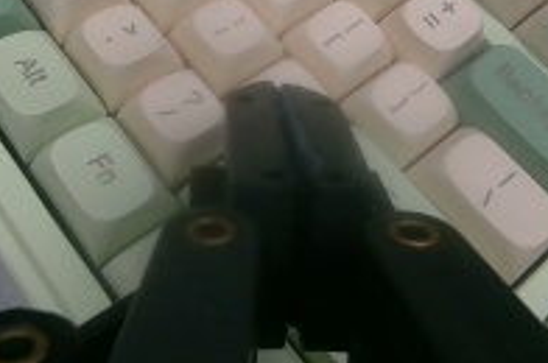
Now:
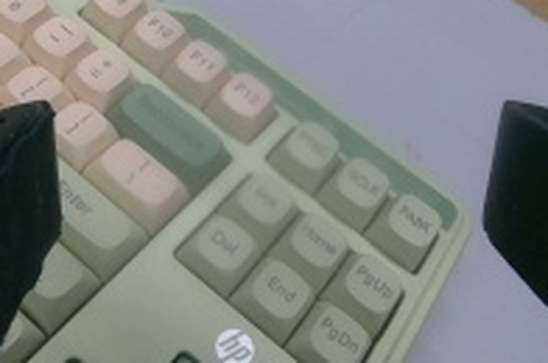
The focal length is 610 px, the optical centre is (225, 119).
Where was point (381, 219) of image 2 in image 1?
out of view
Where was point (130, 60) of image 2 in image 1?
[470, 0]
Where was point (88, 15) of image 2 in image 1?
out of view
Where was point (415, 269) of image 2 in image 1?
out of view
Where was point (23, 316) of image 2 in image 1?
out of view
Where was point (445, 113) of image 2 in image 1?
out of view
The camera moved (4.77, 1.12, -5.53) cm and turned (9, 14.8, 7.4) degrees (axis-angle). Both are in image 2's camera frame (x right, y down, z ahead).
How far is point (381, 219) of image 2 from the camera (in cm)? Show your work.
Match in image 1: out of view, so can't triangulate
Depth ≈ 18.5 cm
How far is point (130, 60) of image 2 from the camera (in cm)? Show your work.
Match in image 1: (470, 0)
Lens distortion: small
Without the rotation = (470, 0) rotated by (-9, -14.8, -7.4) degrees = (288, 84)
Shift in x = 288 - 130 = 158 px
Pixels from centre = 288 - 225 = 63 px
Depth = (focal length * move right - pixels from centre * move ahead) / shift = (610 * 4.77 - 63 * (-5.53)) / 158 = (2909.7 - (-348.39)) / 158 = 3258.09 / 158 = 20.6 cm
